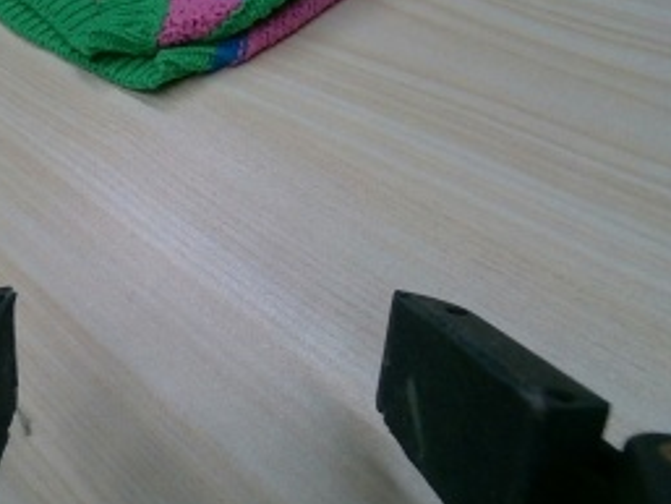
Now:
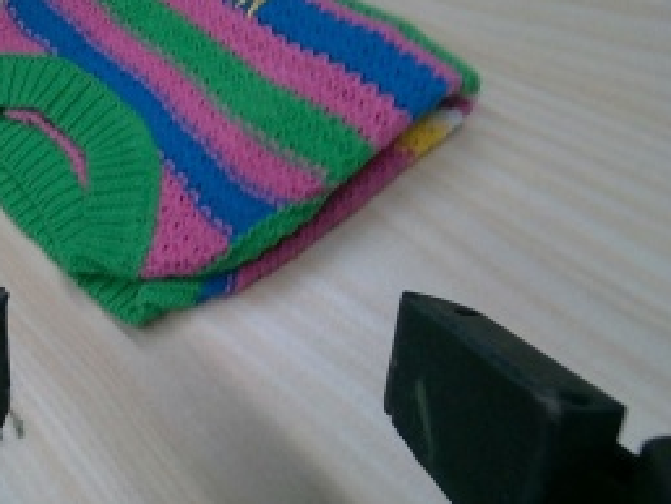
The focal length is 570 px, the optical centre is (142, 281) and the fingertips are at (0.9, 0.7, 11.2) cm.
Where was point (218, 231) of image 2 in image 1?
out of view
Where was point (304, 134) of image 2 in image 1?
out of view
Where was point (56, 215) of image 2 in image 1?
[68, 19]
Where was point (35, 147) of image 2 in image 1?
out of view
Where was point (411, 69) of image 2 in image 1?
out of view
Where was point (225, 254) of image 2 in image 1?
[239, 8]
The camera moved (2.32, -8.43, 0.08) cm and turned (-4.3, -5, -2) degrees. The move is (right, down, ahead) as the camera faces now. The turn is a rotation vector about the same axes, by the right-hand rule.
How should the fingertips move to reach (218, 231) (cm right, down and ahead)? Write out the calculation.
In image 1: out of view, so can't triangulate
Depth ≈ 16.1 cm
Right of the camera = (x − centre x) × depth ÷ focal length = (218 − 142) × 16.1 ÷ 570 = 2.1 cm
Down from the camera = (y − centre y) × depth ÷ focal length = (231 − 281) × 16.1 ÷ 570 = -1.4 cm
From the fingertips = (right, down, depth) − fingertips = (2.1, -1.4, 16.1) − (0.9, 0.7, 11.2) = (1.2, -2.1, 4.9) cm
Is that point where the fingertips would close? no
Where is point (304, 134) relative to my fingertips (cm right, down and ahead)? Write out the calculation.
In image 1: out of view, so can't triangulate
Depth ≈ 16.2 cm
Right of the camera = (x − centre x) × depth ÷ focal length = (304 − 142) × 16.2 ÷ 570 = 4.6 cm
Down from the camera = (y − centre y) × depth ÷ focal length = (134 − 281) × 16.2 ÷ 570 = -4.2 cm
From the fingertips = (right, down, depth) − fingertips = (4.6, -4.2, 16.2) − (0.9, 0.7, 11.2) = (3.7, -4.9, 5.0) cm
Is that point where the fingertips would close? no
